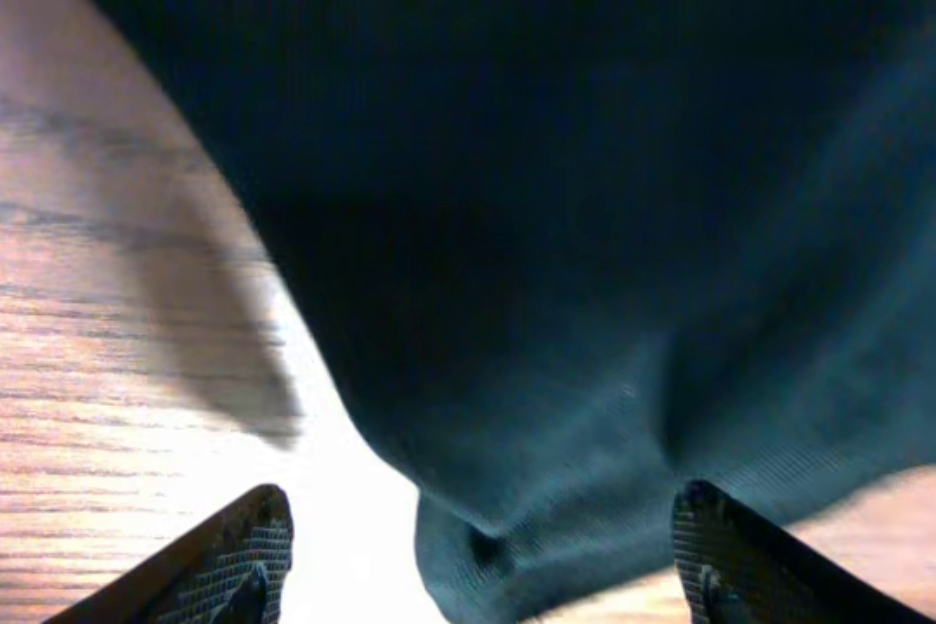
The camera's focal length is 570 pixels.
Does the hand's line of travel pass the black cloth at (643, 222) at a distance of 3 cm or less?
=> No
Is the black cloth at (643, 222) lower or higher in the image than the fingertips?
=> Higher
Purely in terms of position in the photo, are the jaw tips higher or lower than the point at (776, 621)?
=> Higher
